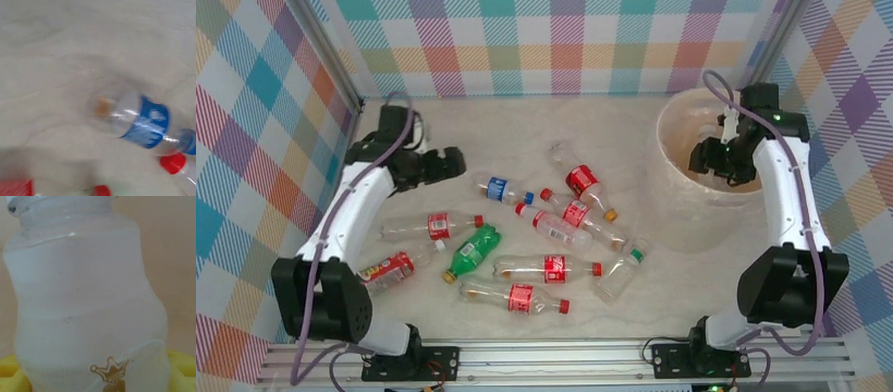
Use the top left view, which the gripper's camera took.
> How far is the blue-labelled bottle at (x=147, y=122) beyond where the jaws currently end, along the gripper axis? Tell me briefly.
That'd be 13cm.
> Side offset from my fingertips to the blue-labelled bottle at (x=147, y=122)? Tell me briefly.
6cm to the right, approximately.
